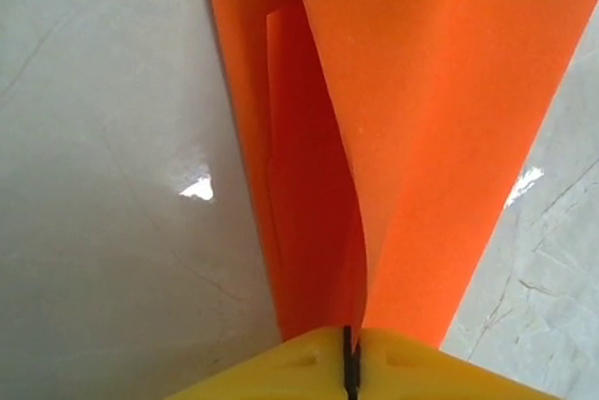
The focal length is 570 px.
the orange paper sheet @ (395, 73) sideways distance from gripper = Right: 7 mm
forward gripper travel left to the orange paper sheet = 21 mm
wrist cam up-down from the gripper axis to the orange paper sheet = Up: 42 mm
